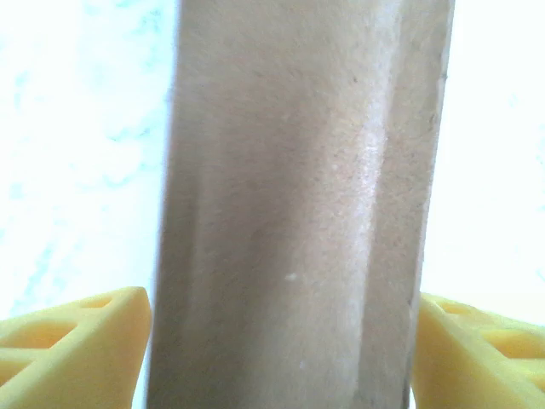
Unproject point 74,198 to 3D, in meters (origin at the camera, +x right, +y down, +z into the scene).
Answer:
(-0.159, -0.003, 0.268)

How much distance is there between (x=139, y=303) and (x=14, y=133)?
27.7cm

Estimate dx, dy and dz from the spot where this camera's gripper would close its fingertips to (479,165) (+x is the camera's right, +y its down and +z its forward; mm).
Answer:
(126, -52, 107)

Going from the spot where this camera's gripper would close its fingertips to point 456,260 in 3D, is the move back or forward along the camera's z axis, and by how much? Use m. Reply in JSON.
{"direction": "forward", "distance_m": 0.111}

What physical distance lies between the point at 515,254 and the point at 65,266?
1.069ft

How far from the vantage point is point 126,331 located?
0.270 ft

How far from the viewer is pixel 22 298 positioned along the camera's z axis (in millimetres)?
283

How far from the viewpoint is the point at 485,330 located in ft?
0.228

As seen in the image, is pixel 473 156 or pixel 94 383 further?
pixel 473 156

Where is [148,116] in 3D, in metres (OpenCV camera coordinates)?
(-0.093, -0.065, 0.250)

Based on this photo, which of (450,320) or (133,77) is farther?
(133,77)

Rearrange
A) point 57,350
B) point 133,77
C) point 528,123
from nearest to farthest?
point 57,350
point 528,123
point 133,77

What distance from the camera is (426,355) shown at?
0.080 m

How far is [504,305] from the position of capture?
0.660 ft

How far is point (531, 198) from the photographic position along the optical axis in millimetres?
196

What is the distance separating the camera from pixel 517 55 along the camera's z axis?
0.641 ft

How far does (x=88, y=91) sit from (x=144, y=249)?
0.435 feet

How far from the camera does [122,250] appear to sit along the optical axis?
259 millimetres

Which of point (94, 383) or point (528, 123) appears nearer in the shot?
point (94, 383)

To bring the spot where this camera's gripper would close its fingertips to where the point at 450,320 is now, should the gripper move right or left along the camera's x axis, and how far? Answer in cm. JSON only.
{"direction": "right", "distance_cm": 3.8}

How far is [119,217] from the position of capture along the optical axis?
10.20 inches

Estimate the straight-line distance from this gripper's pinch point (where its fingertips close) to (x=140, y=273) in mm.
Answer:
192

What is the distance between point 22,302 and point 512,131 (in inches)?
15.33

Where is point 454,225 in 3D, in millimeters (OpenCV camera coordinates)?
(114, 14, 206)

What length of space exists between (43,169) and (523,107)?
0.348 m

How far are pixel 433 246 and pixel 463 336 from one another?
6.17 inches

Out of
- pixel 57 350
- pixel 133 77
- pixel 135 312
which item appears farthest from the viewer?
pixel 133 77
